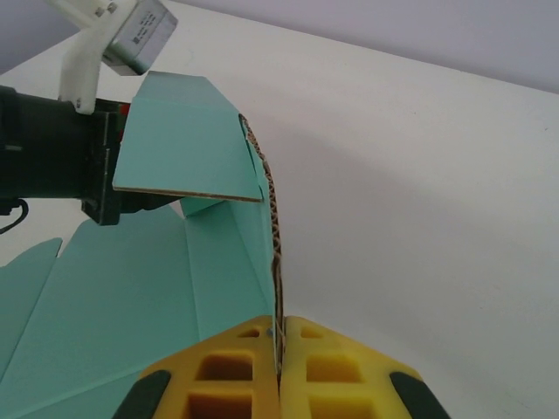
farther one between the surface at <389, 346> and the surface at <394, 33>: The surface at <394, 33>
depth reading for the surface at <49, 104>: 19 cm
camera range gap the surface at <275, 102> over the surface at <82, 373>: 20 cm
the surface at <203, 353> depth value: 7 cm
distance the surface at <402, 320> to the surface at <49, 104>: 28 cm
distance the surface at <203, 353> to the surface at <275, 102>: 40 cm
